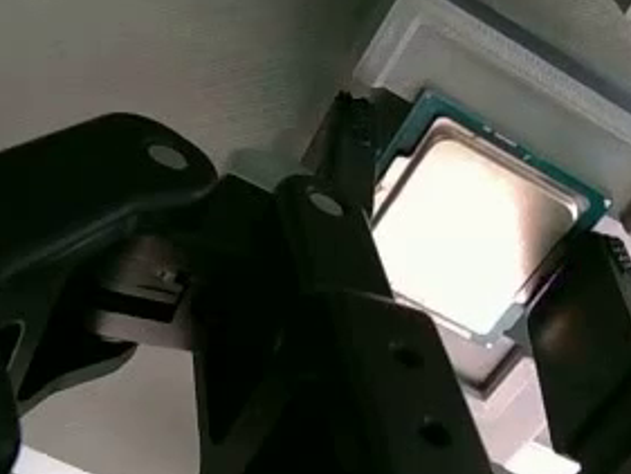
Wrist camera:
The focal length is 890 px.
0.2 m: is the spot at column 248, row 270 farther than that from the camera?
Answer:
no
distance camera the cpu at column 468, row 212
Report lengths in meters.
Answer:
about 0.15 m
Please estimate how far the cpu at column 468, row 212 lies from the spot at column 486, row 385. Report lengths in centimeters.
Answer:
about 4 cm
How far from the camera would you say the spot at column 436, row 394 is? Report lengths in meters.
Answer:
about 0.08 m
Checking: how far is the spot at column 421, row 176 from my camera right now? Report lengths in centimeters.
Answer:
about 14 cm
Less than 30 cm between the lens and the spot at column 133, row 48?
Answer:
yes
